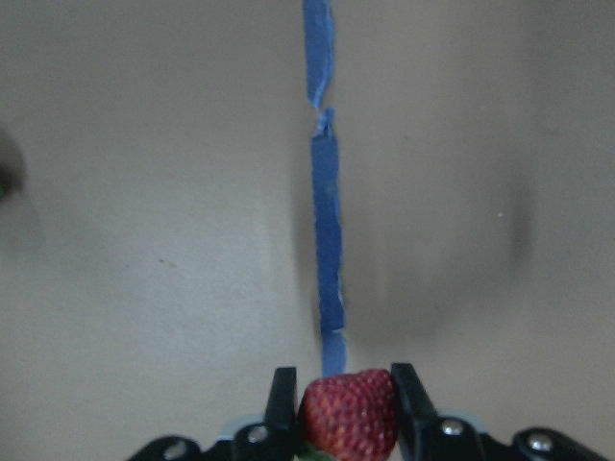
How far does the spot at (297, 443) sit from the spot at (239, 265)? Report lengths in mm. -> That's roughly 75 millimeters.
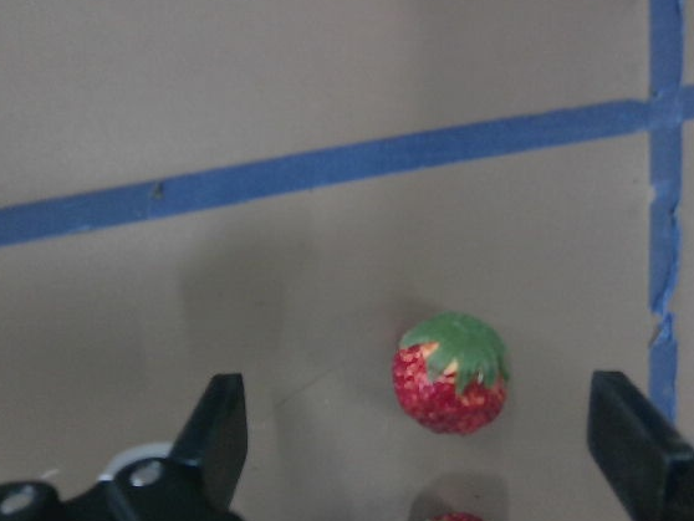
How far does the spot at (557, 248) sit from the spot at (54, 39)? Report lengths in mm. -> That's roughly 141 millimeters.
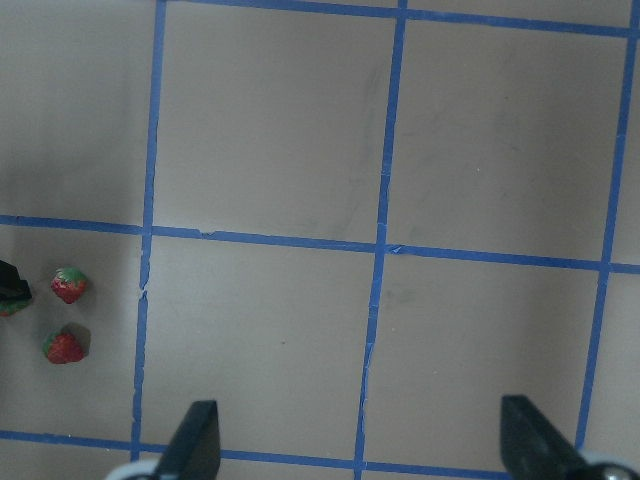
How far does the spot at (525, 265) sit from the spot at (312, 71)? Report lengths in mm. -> That's roughly 298 millimeters.
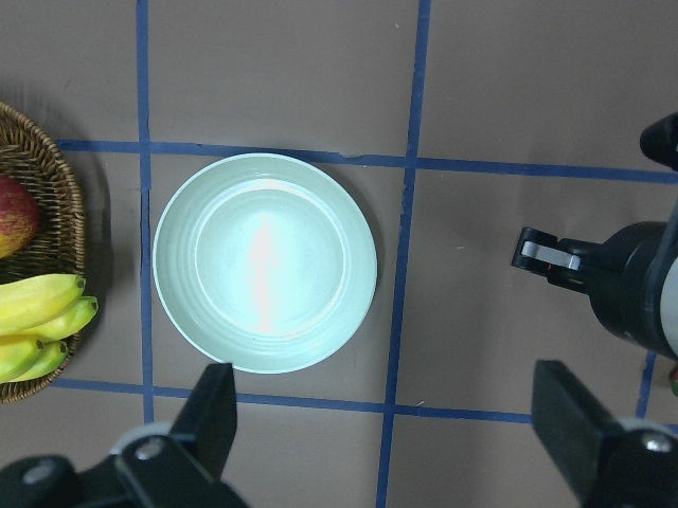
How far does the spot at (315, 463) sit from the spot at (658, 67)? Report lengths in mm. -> That's roughly 480 millimeters.
